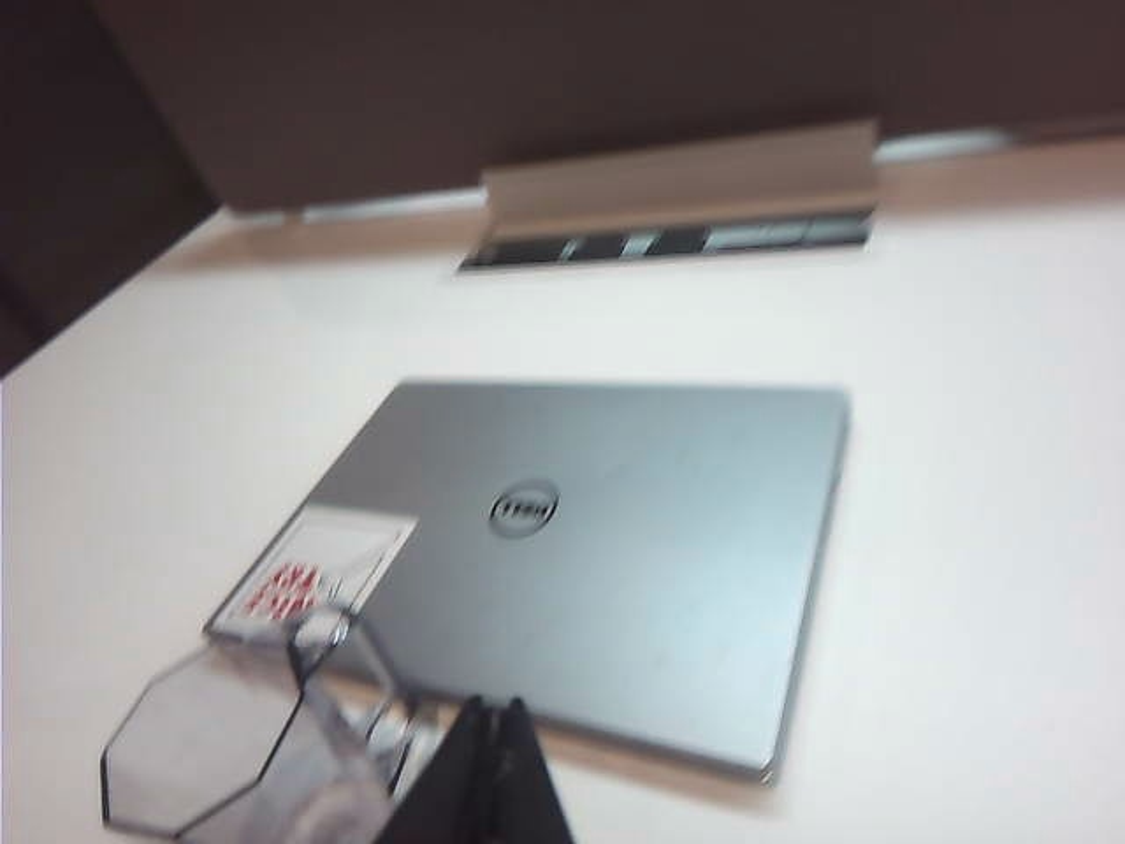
Question: What does the round logo measure across?
Answer: I'd put it at 0.041 m.

Question: Range to the round logo?
Answer: About 0.453 m from the camera.

